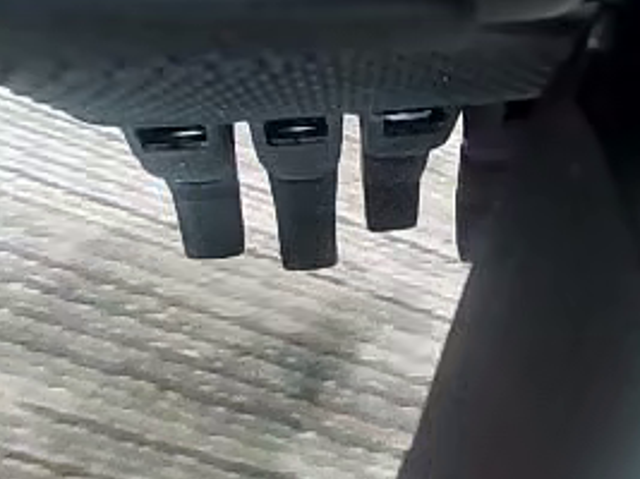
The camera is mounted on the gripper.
<question>Can you tell if pixel <159, 156> is closer to the camera than pixel <540, 427>? Format: JSON</question>
<answer>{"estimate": false}</answer>
<question>Measure how far pixel <159, 156> and pixel <473, 341> are from each other. I need it in cm. Format: JSON</question>
<answer>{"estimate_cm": 5.9}</answer>
<question>Need depth of pixel <118, 113> from the camera. I need it in cm. Format: JSON</question>
<answer>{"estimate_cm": 9.2}</answer>
<question>What's the z-distance of pixel <473, 341> from the camera? I need it in cm. Format: JSON</question>
<answer>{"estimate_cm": 7.7}</answer>
